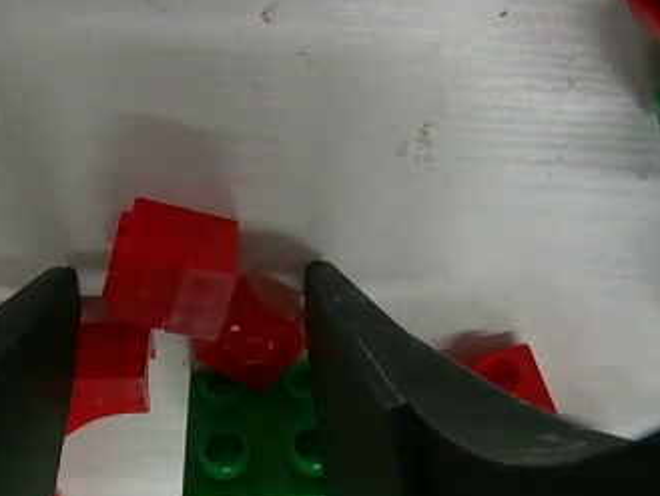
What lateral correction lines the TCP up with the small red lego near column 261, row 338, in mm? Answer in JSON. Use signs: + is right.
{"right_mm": 13}

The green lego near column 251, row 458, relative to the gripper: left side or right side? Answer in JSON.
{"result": "right"}

